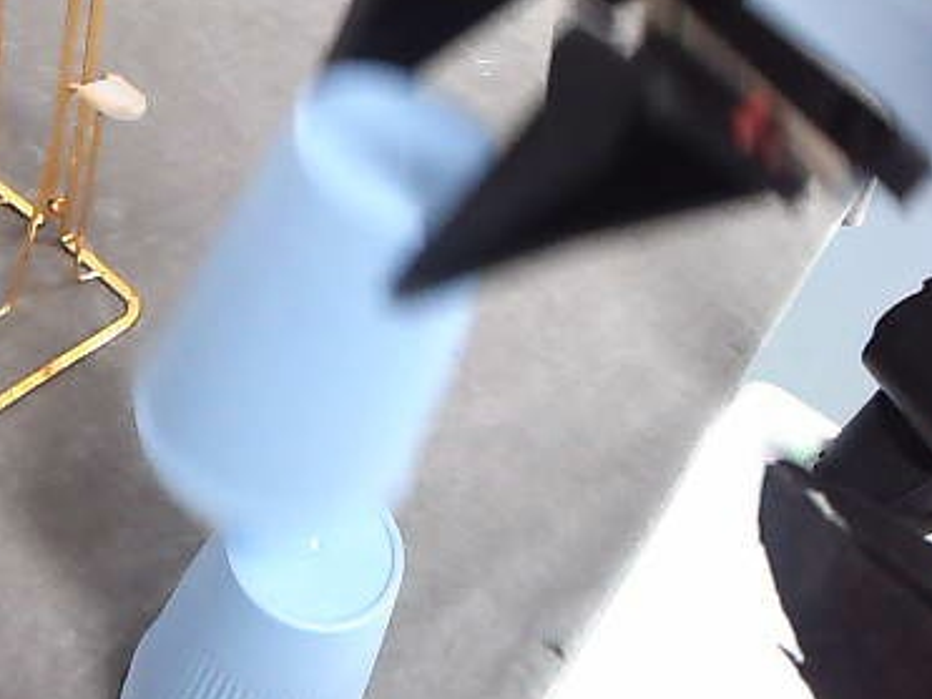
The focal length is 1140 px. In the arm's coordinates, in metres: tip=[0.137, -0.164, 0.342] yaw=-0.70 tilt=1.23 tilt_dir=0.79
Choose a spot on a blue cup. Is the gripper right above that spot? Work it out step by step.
Blue cup: at (287, 388)
Where the gripper would land: below the image
Offset right in the image ≈ 0.009 m
Offset up in the image ≈ 0.106 m
Image right, in the arm's axes = (cos(yaw), sin(yaw)) = (cos(-0.70), sin(-0.70)) = (0.765, -0.644)
Image up, in the arm's axes = (-sin(yaw), cos(yaw)) = (0.644, 0.765)
Move = offset right × image right + offset up × image up = 0.009 × (0.765, -0.644) + 0.106 × (0.644, 0.765) = (0.075, 0.075) m
Goal = tip + move = (0.137, -0.164) + (0.075, 0.075) = (0.212, -0.089) m
Length of the move = √(0.075² + 0.075²) = 0.106 m
Lined up (within 0.02 m)? 0.106 ≥ 0.02, so no
